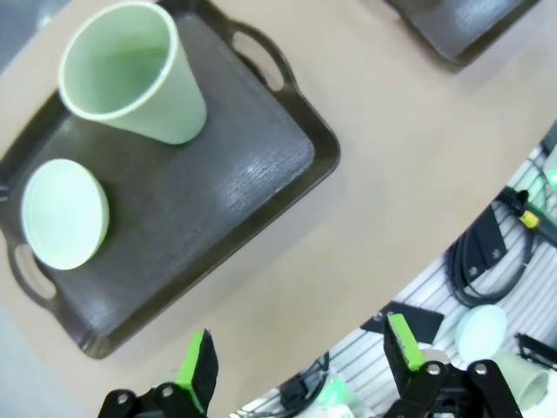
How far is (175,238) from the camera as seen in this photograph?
325 mm

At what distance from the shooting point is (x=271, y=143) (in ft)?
1.092

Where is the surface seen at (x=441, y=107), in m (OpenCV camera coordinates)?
(0.227, -0.146, 0.367)

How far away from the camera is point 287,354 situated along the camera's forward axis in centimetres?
36.1

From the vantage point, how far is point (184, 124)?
25.7cm

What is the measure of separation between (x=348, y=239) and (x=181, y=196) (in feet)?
0.641

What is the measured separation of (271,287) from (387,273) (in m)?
0.146

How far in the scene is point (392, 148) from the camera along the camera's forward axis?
0.362m

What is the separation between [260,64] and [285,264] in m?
0.229

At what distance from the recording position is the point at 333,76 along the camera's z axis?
1.124 ft

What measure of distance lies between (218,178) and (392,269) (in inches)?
9.38

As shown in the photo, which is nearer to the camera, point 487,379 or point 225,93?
point 487,379

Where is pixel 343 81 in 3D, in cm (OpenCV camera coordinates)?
(8.3, -15.9, 34.5)

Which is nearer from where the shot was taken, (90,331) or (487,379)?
(487,379)

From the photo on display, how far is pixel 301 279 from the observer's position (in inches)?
14.10

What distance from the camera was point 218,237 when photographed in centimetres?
33.1
